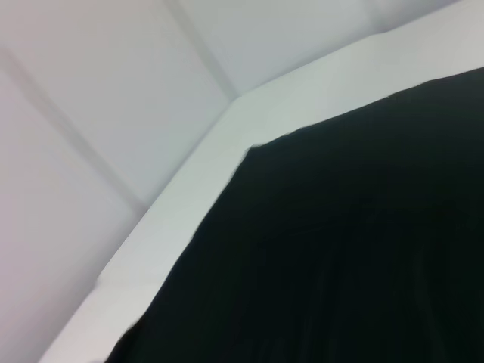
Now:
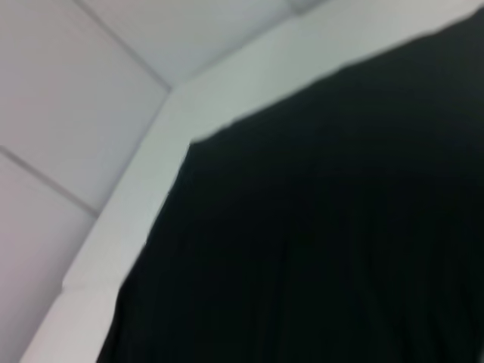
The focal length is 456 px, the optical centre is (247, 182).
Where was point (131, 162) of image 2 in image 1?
[184, 165]
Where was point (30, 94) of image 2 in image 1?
[100, 85]
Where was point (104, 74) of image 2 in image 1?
[171, 77]
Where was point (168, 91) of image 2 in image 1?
[228, 102]
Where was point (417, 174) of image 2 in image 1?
out of view
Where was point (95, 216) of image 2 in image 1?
[142, 212]
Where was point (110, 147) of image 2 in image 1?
[166, 147]
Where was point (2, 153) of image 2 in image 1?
[66, 137]
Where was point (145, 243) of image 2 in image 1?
[190, 240]
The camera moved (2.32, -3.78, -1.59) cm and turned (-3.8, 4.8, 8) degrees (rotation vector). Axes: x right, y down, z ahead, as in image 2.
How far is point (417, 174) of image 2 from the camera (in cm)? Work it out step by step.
In image 1: out of view, so can't triangulate
Depth by eye: about 44.0 cm
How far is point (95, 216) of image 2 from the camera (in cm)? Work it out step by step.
In image 1: (142, 212)
Lens distortion: small
Corrected for the turn = (142, 212) rotated by (3.8, -4.8, -8) degrees = (105, 199)
Disparity in y = 199 - 216 = -17 px
Pixels from centre = 199 - 182 = 17 px
Depth = (focal length * move down - pixels from centre * move ahead) / disparity = (456 * (-3.78) - 17 * (-1.59)) / (-17) = (-1723.68 - (-27.03)) / (-17) = -1696.65 / (-17) = 99.8 cm
